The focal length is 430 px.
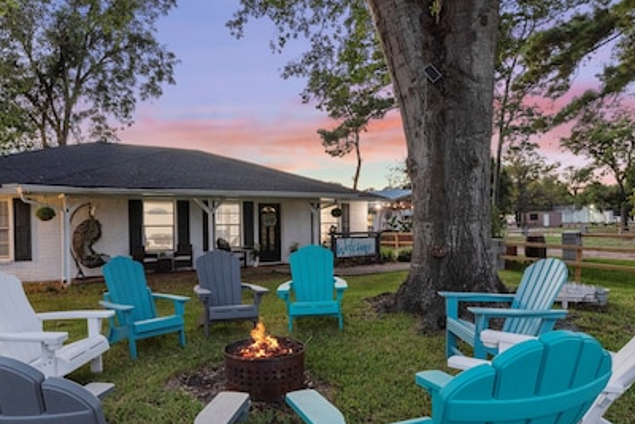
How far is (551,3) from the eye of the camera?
10.9 meters

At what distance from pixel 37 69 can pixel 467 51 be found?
18.3 metres

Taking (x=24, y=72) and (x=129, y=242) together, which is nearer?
(x=129, y=242)

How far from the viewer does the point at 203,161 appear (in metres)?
13.3

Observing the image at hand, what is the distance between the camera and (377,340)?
15.5 ft

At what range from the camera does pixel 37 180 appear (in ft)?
28.4

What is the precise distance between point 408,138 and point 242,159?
11.1 m

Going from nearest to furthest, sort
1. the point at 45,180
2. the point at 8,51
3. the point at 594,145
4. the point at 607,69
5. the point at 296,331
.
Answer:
the point at 296,331 → the point at 45,180 → the point at 607,69 → the point at 8,51 → the point at 594,145

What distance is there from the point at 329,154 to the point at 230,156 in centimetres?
1141

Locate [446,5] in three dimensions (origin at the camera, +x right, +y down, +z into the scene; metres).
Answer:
(1.50, -2.46, 5.53)

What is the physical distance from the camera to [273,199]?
1234cm

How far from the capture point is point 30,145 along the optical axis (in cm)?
1896

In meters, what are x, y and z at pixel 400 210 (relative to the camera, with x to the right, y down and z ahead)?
(5.51, -0.04, 30.99)

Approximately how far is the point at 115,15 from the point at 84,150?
4.83 m

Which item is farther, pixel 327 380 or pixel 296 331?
pixel 296 331

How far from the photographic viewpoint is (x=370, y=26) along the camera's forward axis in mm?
9318

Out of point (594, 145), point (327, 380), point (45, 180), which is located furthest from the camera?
point (594, 145)

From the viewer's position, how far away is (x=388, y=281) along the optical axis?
9424 millimetres

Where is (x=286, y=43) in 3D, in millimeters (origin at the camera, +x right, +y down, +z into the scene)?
(-722, -3534, 9279)

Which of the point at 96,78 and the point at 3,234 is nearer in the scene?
the point at 3,234

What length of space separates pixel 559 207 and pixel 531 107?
38.3 m

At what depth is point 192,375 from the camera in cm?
366

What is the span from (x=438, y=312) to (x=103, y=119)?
723 inches
